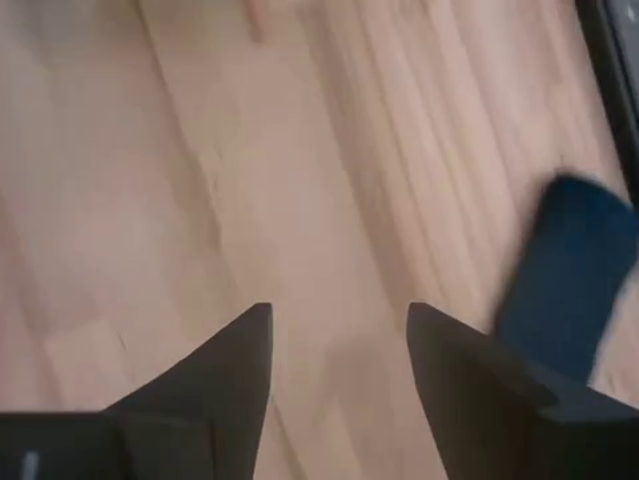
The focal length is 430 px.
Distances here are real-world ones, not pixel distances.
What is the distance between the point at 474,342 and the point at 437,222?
296mm

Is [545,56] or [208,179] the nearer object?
[208,179]

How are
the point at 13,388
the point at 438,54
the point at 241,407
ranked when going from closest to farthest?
1. the point at 241,407
2. the point at 13,388
3. the point at 438,54

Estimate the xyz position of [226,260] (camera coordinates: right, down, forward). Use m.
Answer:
(-0.069, 0.015, 0.317)

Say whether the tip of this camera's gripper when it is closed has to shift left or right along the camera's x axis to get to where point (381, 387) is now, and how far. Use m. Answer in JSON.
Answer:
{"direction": "right", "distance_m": 0.043}

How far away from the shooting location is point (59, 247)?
0.936 feet

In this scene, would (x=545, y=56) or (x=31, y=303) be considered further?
(x=545, y=56)

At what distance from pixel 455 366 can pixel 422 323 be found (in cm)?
2.0

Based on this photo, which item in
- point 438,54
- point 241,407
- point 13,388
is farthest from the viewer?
point 438,54

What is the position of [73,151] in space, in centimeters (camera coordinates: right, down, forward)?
(-17.0, -6.1, 29.1)

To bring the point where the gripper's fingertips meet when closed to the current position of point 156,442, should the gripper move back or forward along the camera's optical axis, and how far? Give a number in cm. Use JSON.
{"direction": "back", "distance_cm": 7.0}

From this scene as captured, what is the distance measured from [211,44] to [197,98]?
0.141 ft

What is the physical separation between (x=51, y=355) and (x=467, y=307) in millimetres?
322

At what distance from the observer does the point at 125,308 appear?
295 mm

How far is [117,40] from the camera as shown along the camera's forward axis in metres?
0.302

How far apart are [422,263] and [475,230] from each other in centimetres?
6.0

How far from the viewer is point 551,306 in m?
0.383

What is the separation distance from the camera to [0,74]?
0.919ft

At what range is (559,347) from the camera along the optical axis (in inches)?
15.08

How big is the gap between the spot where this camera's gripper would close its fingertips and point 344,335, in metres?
0.239

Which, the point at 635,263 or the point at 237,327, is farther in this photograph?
the point at 635,263

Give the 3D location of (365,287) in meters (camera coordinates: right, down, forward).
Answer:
(0.037, 0.038, 0.348)

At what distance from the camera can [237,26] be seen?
0.328 metres

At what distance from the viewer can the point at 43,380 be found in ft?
0.914

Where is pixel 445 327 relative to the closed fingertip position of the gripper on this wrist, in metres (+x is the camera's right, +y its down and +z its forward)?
(0.019, -0.001, -0.019)

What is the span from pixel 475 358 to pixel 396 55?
341 millimetres

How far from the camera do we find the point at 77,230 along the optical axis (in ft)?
0.948
